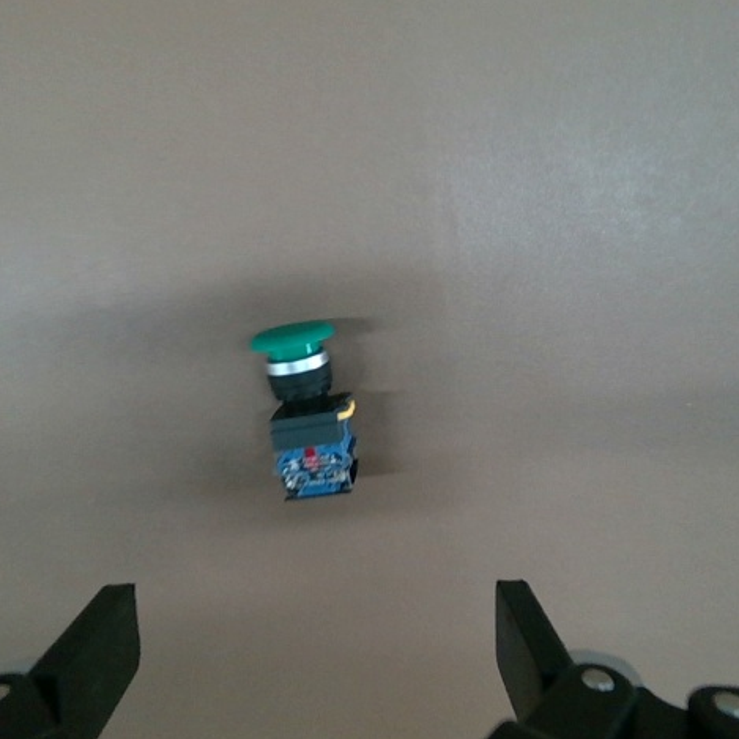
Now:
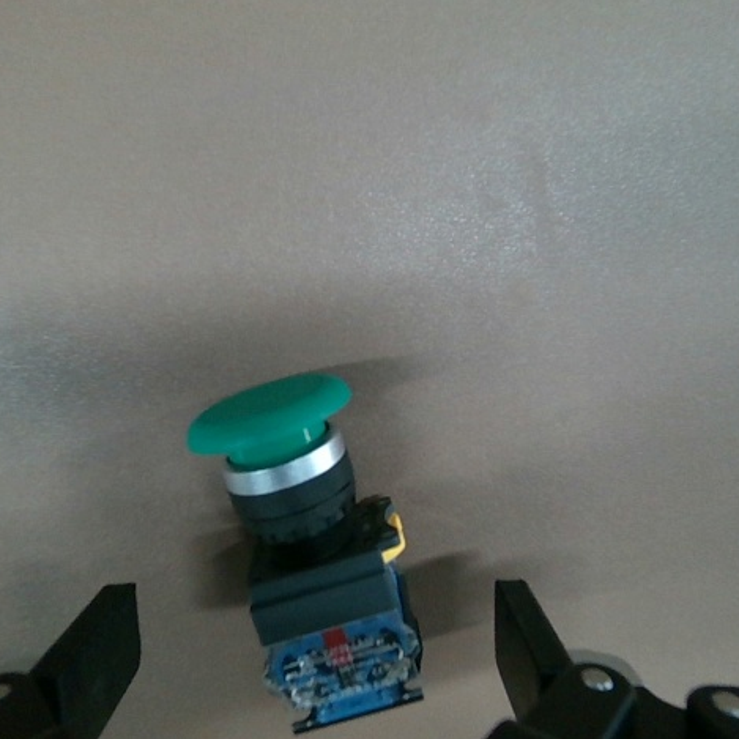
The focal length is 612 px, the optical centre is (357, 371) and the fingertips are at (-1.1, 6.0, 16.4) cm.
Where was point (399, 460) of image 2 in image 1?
[360, 375]
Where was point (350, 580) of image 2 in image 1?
[320, 424]
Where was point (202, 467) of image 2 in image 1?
[254, 361]
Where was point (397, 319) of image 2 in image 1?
[374, 295]
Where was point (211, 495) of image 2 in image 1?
[256, 376]
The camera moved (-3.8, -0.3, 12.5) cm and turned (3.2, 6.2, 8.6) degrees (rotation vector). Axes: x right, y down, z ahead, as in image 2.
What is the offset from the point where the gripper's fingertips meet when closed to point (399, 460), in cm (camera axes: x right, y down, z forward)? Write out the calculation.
Same point in image 1: (360, 375)
Lens distortion: small
With the camera's turn undone = (360, 375) rotated by (-3.2, -6.2, -8.6) degrees = (297, 414)
Shift in x = 297 - 399 = -102 px
Pixels from centre = 297 - 357 = -60 px
Depth = (focal length * move right - pixels from centre * move ahead) / shift = (612 * (-3.8) - (-60) * 12.5) / (-102) = (-2325.6 - (-750)) / (-102) = -1575.6 / (-102) = 15.4 cm
Right of the camera = (x - centre x) * depth / focal length = (399 - 357) * 15.4 / 612 = 1.1 cm
Down from the camera = (y - centre y) * depth / focal length = (460 - 371) * 15.4 / 612 = 2.2 cm
Offset = (right, down, depth) - fingertips = (1.1, 2.2, 15.4) - (-1.1, 6.0, 16.4) = (2.2, -3.8, -1.0) cm
Between the fingers? no
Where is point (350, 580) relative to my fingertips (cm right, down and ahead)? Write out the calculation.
Same point in image 1: (320, 424)
Lens distortion: small
With the camera's turn undone = (320, 424) rotated by (-3.2, -6.2, -8.6) degrees = (264, 469)
Shift in y = 469 - 580 = -111 px
Pixels from centre = 469 - 371 = 98 px
Depth = (focal length * move down - pixels from centre * move ahead) / shift = (612 * (-0.3) - 98 * 12.5) / (-111) = (-183.6 - 1225) / (-111) = -1408.6 / (-111) = 12.7 cm
Right of the camera = (x - centre x) * depth / focal length = (350 - 357) * 12.7 / 612 = -0.1 cm
Down from the camera = (y - centre y) * depth / focal length = (580 - 371) * 12.7 / 612 = 4.3 cm
Offset = (right, down, depth) - fingertips = (-0.1, 4.3, 12.7) - (-1.1, 6.0, 16.4) = (1.0, -1.7, -3.7) cm
Between the fingers? no
